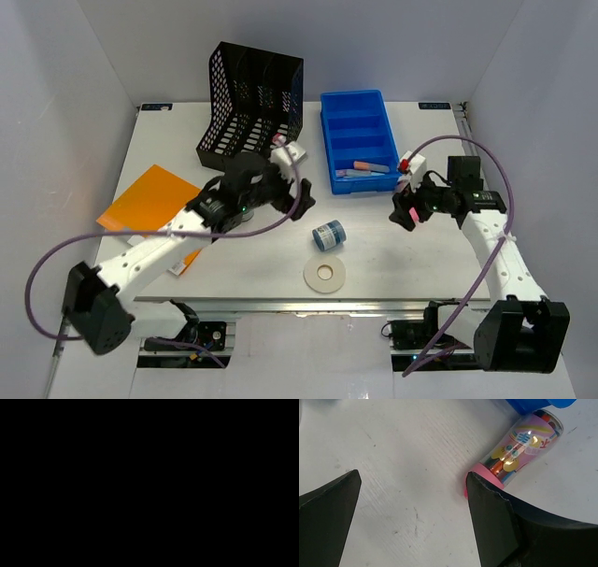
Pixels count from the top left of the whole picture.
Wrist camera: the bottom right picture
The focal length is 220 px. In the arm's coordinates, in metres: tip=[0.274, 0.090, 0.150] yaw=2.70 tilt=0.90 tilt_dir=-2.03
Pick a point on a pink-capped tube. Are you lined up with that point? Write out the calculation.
Pink-capped tube: pixel (521, 450)
Spot straight below the gripper: (416, 465)
Error right in the image ≈ 0.116 m
Error up in the image ≈ 0.018 m
Image right, in the arm's axes = (cos(yaw), sin(yaw)) = (cos(2.70), sin(2.70)) = (-0.904, 0.427)
Image up, in the arm's axes = (-sin(yaw), cos(yaw)) = (-0.427, -0.904)
Move = error right × image right + error up × image up = 0.116 × (-0.904, 0.427) + 0.018 × (-0.427, -0.904) = (-0.113, 0.033) m
Goal = tip + move = (0.274, 0.090) + (-0.113, 0.033) = (0.161, 0.123) m
Length of the move = √((-0.113)² + 0.033²) = 0.118 m
Lined up (within 0.02 m)? 0.118 ≥ 0.02, so no
